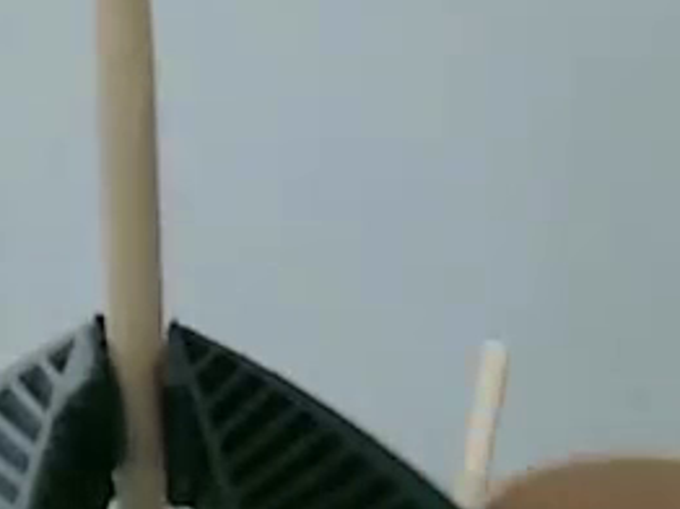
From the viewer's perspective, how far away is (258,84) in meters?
0.430

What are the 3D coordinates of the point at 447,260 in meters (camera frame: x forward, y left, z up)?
(0.491, -0.043, -0.002)

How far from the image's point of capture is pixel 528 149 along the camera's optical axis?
0.478m

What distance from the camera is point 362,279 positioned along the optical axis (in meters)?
0.482

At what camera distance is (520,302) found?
20.09 inches

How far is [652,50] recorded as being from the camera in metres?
0.474

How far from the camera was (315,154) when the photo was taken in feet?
1.476

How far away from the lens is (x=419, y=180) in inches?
18.46

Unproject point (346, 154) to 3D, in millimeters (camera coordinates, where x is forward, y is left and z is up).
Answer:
(454, -3, 38)

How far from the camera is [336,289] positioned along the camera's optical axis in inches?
18.89

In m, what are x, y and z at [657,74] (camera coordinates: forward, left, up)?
(0.480, -0.125, 0.072)

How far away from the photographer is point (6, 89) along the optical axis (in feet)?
1.308

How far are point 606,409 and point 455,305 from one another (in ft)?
0.307

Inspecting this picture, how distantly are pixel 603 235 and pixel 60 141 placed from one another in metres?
0.230
